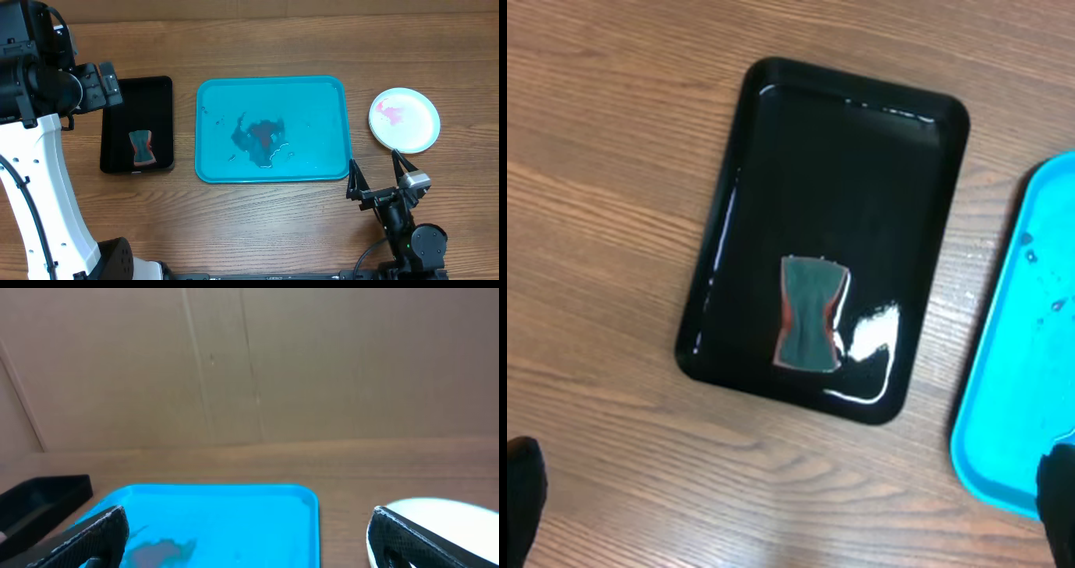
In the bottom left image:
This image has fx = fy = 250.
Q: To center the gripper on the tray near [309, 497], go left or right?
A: right
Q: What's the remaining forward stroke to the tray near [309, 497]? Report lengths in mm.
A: 256 millimeters
